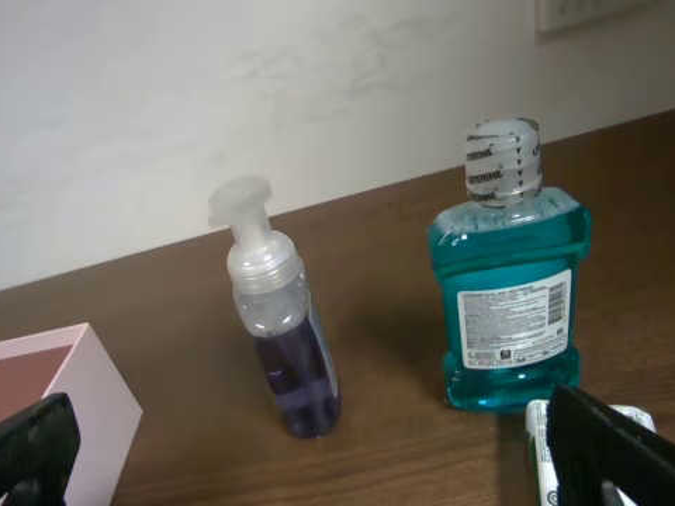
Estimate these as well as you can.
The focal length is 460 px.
### Without moving the gripper, would the blue mouthwash bottle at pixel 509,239 need to be moved left to get in line with it? Reply YES or NO.
YES.

### As seen in the frame, should the blue mouthwash bottle be carried up or down to reach the white cap at pixel 502,146?
Up.

### With the wrist camera held in place, toward which side should the white cap at pixel 502,146 be moved to centre it horizontally in the image?
Left.

